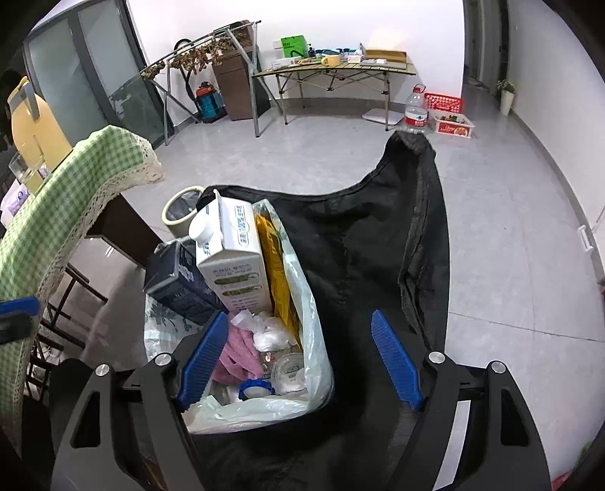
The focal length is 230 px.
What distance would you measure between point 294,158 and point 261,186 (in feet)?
0.991

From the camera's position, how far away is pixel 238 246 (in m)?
0.219

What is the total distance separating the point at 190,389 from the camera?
61 millimetres

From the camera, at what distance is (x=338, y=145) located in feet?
4.531

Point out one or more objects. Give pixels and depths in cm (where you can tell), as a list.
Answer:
- small blue ring (253, 387)
- clear plastic bag (314, 321)
- dark blue box (178, 283): 25.6 cm
- yellow packet (276, 272): 27.0 cm
- pink cloth (235, 355): 28.9 cm
- black cloth seat (378, 242): 29.6 cm

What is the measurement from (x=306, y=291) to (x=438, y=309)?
121 mm

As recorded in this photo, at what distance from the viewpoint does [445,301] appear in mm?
172

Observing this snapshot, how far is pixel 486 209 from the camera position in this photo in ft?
2.958

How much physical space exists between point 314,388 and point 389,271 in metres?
0.163

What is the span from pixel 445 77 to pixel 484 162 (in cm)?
78.9

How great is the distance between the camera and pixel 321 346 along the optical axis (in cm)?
19.1

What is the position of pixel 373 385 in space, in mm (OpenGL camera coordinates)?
(84, -156, -228)

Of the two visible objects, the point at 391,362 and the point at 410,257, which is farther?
the point at 410,257

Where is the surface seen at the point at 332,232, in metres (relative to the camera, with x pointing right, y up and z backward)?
(0.050, 0.030, -0.375)

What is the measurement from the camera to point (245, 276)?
10.33 inches

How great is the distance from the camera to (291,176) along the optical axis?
4.119ft

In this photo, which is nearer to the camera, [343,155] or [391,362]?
[391,362]
